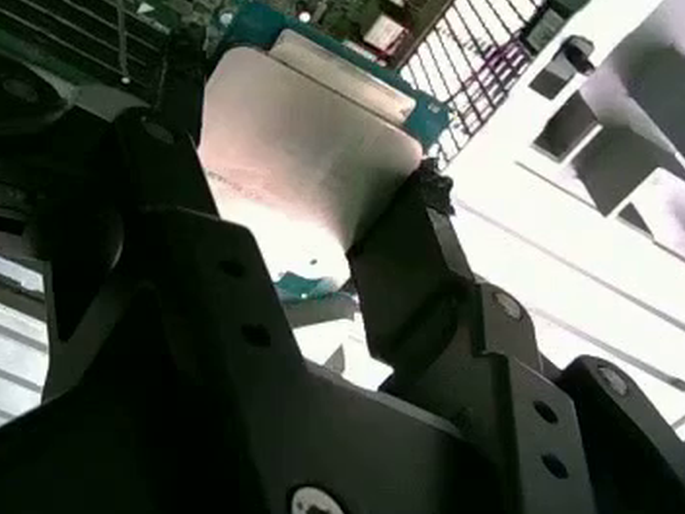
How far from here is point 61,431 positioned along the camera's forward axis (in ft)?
0.221

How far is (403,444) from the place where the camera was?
87 millimetres

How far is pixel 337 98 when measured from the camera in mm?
135

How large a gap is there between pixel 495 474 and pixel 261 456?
0.103 ft

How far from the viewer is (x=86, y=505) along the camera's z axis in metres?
0.063

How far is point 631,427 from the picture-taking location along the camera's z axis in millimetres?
110

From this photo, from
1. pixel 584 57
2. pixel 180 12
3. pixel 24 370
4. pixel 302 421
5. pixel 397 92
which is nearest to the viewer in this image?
pixel 302 421

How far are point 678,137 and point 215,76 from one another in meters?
0.302

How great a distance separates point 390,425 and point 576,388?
0.132 ft

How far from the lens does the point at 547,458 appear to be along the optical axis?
0.298 ft

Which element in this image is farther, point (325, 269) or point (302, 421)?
point (325, 269)

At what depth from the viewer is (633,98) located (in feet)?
1.372

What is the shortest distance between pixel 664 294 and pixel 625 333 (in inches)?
1.44

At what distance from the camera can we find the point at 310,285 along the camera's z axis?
0.526 ft

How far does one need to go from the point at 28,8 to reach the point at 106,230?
28.8 centimetres

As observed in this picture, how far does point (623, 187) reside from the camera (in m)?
0.415

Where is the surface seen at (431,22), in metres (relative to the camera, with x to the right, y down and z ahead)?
(0.038, -0.101, 0.332)

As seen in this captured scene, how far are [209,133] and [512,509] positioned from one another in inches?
3.28

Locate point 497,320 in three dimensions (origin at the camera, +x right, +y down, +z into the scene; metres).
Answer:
(0.022, 0.009, 0.118)

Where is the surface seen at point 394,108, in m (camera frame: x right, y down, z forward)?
(0.009, -0.027, 0.140)

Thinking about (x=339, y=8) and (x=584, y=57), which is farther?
(x=339, y=8)

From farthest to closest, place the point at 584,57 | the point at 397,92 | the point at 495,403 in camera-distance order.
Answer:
the point at 584,57
the point at 397,92
the point at 495,403

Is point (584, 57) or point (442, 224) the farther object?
point (584, 57)
